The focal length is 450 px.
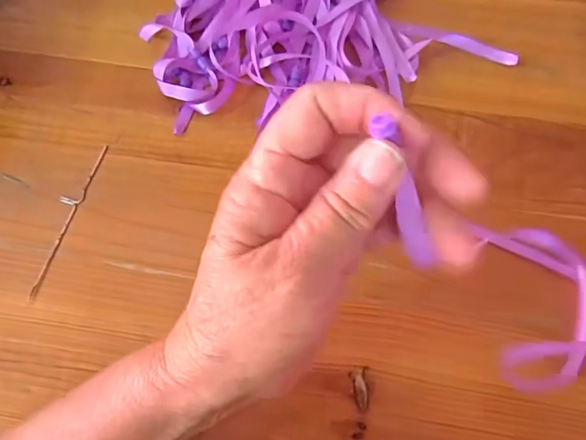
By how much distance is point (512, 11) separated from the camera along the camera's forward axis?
0.387 metres

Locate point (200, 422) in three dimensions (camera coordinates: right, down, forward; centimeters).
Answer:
(-3.6, 8.0, 17.8)

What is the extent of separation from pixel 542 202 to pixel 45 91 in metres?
0.394

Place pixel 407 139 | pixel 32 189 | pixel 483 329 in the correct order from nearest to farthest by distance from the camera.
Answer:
1. pixel 407 139
2. pixel 483 329
3. pixel 32 189

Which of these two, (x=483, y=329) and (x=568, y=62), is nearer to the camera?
(x=483, y=329)

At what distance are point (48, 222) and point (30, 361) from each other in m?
0.095

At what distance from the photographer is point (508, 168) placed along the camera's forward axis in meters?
0.338

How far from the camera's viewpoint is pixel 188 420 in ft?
0.574

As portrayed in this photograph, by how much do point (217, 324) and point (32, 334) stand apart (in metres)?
0.207

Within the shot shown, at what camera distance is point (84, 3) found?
40.2 centimetres

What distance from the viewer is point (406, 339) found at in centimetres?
29.5

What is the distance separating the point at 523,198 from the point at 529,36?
5.89 inches

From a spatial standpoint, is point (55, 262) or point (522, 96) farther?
point (522, 96)

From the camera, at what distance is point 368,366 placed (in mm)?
289

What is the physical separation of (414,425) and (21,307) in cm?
26.5

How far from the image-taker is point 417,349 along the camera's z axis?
29.5cm

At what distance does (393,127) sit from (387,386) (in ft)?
0.640

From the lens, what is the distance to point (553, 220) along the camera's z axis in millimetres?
324

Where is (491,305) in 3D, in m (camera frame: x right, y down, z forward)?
(0.131, 0.057, 0.300)

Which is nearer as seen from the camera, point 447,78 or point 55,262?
point 55,262

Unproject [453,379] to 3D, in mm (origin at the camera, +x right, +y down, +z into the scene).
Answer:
(103, 103, 293)

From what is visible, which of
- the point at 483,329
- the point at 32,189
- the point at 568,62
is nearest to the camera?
the point at 483,329

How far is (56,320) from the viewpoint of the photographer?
30.0cm
